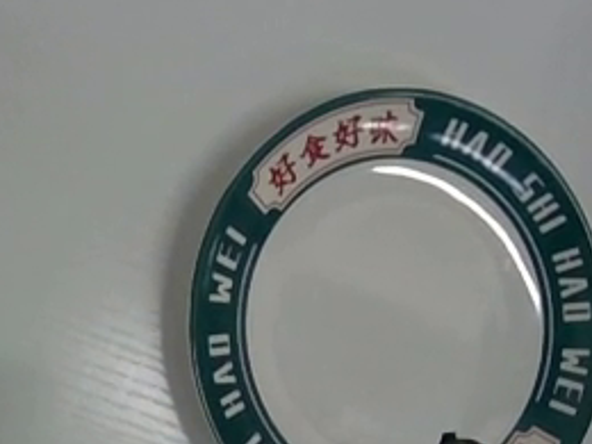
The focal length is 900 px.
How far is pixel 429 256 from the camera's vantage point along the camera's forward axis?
36.5 cm

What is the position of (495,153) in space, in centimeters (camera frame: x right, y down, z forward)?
(7.8, -2.6, 37.1)

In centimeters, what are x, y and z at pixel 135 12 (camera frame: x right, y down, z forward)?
(-5.9, -7.6, 33.4)

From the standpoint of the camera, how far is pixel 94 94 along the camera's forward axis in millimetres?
324

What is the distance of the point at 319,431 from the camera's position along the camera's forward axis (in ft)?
1.108

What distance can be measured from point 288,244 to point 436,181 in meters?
0.068

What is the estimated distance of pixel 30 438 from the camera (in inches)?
11.73

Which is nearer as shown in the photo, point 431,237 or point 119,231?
point 119,231

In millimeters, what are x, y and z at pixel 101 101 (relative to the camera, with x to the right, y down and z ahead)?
(-71, -43, 324)

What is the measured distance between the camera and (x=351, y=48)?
1.200ft

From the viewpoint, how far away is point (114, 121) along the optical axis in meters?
0.325

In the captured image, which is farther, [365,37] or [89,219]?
[365,37]

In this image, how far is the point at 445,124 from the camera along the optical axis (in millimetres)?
362

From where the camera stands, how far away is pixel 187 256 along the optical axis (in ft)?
1.078

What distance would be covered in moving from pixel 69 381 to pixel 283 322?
8.3 centimetres

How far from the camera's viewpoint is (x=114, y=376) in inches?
12.29

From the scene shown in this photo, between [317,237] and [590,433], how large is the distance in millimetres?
150

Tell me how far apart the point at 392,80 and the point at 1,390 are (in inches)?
7.65

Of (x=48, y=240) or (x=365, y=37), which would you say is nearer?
(x=48, y=240)

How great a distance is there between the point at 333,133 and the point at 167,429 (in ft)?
0.414

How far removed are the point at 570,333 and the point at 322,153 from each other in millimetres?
131
